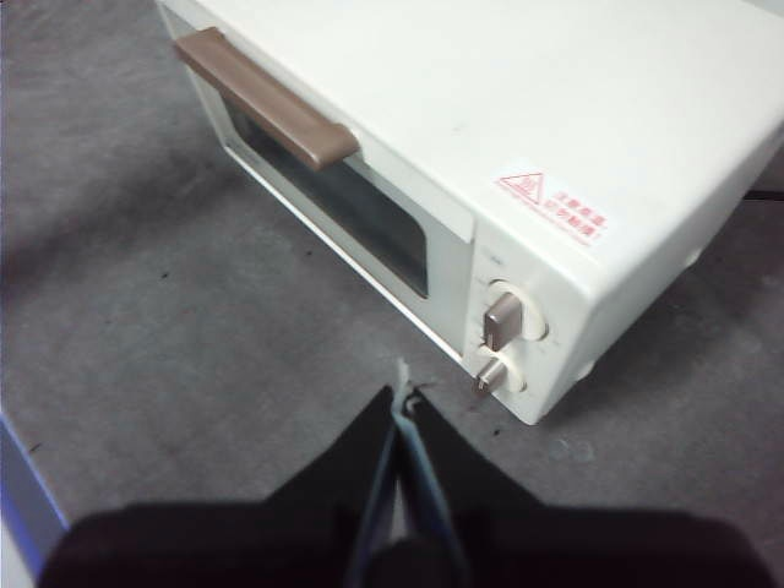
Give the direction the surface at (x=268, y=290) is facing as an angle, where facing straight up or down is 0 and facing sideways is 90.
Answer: Around 0 degrees
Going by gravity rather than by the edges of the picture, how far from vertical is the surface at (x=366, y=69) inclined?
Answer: Around 88 degrees
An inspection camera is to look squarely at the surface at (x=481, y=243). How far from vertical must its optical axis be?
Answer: Around 90 degrees
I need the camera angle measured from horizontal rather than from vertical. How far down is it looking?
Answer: Around 60 degrees
